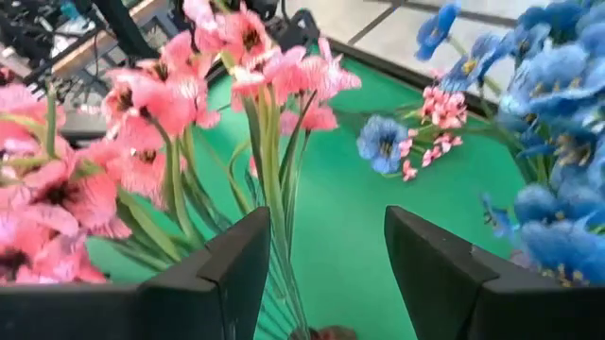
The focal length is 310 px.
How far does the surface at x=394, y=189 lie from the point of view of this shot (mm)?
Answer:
451 mm
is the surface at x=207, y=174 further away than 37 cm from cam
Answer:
yep
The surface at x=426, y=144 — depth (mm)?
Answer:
448 mm
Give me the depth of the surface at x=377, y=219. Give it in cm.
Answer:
43.4 cm
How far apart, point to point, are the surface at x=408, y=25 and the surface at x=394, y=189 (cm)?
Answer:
189.4 cm
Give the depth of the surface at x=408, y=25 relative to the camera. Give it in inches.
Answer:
78.0 in
